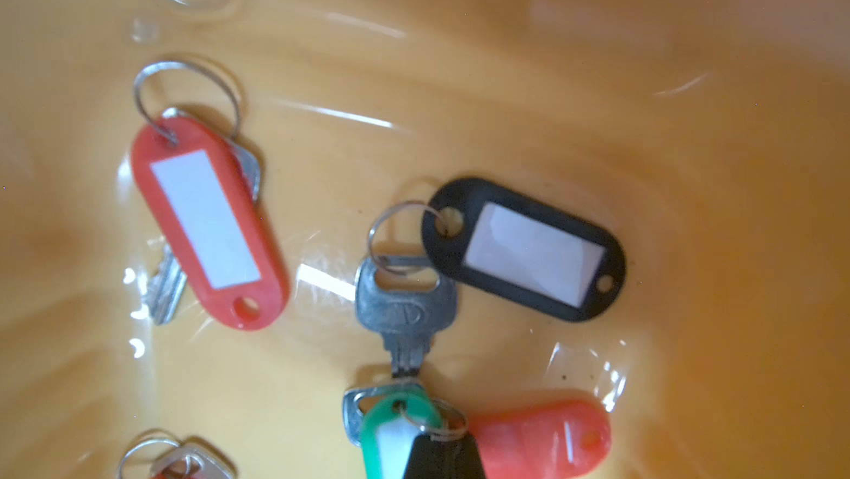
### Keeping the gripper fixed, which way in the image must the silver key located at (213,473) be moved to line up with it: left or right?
Right

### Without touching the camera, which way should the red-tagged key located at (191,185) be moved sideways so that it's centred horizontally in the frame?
Right

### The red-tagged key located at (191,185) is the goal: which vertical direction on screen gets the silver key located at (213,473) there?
Up

